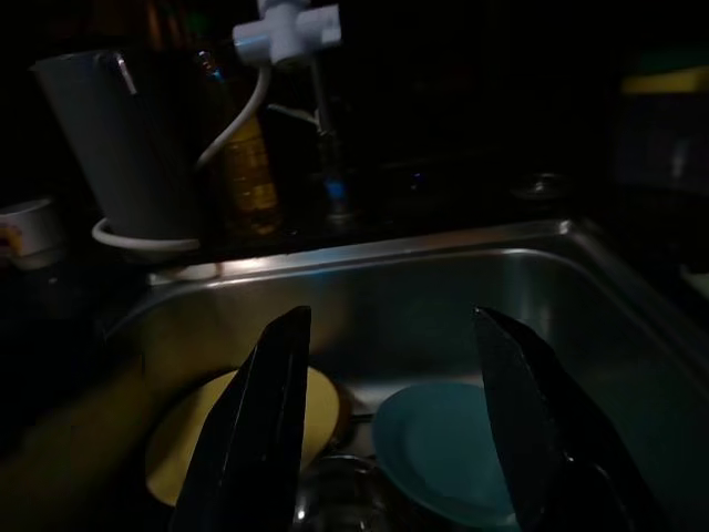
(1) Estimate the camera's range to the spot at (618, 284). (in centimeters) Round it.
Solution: 38 centimeters, roughly.
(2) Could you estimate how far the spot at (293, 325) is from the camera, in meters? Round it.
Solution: Around 0.10 meters.
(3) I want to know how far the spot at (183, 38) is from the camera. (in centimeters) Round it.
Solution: The spot at (183, 38) sits about 49 centimeters away.
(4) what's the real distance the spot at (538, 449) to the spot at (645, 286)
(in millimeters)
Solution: Looks like 345 millimeters.
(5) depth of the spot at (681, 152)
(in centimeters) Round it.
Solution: About 47 centimeters from the camera.
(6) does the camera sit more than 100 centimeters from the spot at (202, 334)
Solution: No
